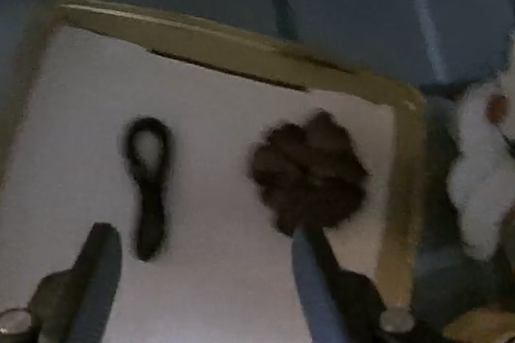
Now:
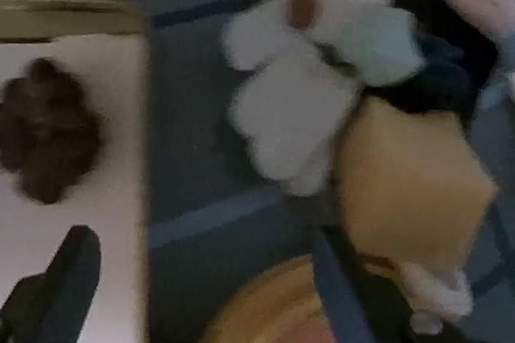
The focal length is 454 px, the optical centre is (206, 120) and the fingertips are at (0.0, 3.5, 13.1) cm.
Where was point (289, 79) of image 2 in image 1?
[487, 164]
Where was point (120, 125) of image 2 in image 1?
[374, 182]
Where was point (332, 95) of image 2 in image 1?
[513, 182]
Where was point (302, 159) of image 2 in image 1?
[489, 231]
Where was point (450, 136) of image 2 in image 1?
out of view
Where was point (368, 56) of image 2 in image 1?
out of view
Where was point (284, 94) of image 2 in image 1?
[483, 176]
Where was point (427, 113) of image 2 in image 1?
out of view
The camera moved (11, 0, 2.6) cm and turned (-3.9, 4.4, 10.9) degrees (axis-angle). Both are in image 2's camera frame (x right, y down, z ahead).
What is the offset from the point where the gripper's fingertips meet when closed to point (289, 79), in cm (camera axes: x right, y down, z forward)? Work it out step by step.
Match in image 1: (487, 164)
Lens distortion: too large to triangulate
Depth ≈ 22.3 cm
Right of the camera = (x - centre x) * depth / focal length = (289 - 206) * 22.3 / 454 = 4.1 cm
Down from the camera = (y - centre y) * depth / focal length = (79 - 120) * 22.3 / 454 = -2.0 cm
From the fingertips = (right, down, depth) - fingertips = (4.1, -2.0, 22.3) - (0.0, 3.5, 13.1) = (4.1, -5.5, 9.2) cm
If I closed now, would that point be between the fingertips? no
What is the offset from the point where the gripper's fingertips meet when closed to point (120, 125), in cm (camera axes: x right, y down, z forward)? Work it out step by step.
Match in image 1: (374, 182)
Lens distortion: small
Corrected for the turn = (374, 182) rotated by (3.9, -4.4, -10.9) degrees = (340, 121)
Disparity in x = 340 - 120 = 220 px
Pixels from centre = 340 - 206 = 134 px
Depth = (focal length * move right - pixels from centre * move ahead) / disparity = (454 * 11 - 134 * 2.6) / 220 = (4994 - 348.4) / 220 = 4645.6 / 220 = 21.1 cm
Right of the camera = (x - centre x) * depth / focal length = (120 - 206) * 21.1 / 454 = -4.0 cm
Down from the camera = (y - centre y) * depth / focal length = (125 - 120) * 21.1 / 454 = 0.2 cm
From the fingertips = (right, down, depth) - fingertips = (-4.0, 0.2, 21.1) - (0.0, 3.5, 13.1) = (-4.0, -3.3, 8.0) cm
If I closed now, would that point be between the fingertips? no
